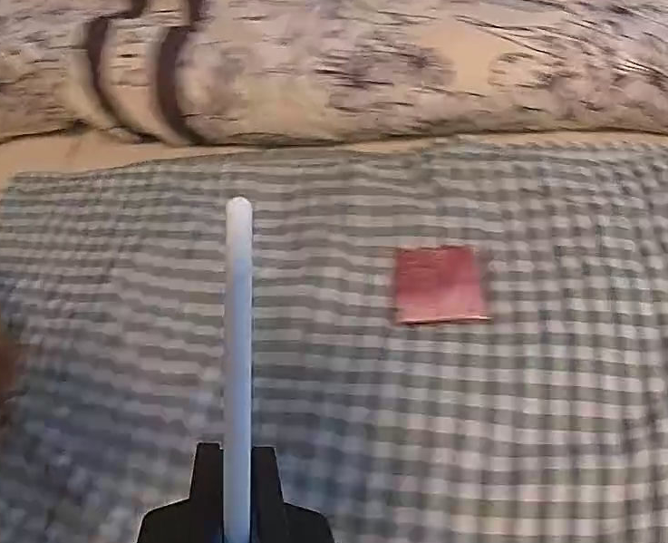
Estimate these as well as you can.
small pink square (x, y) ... column 442, row 286
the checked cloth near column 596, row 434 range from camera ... 30.7 cm
